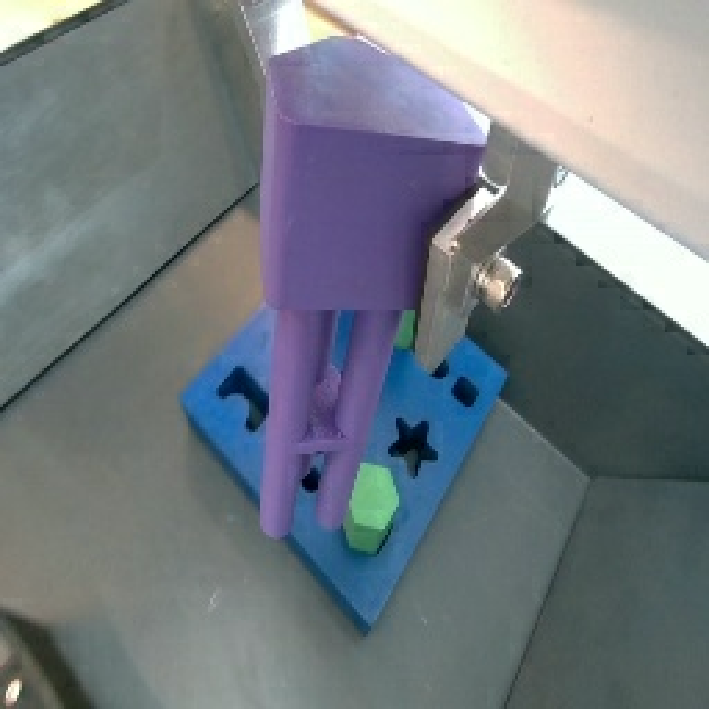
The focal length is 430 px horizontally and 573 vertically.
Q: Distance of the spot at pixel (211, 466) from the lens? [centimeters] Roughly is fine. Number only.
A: 43
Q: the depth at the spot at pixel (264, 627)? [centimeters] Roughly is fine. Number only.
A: 37
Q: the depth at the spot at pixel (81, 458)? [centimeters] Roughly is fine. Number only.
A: 42
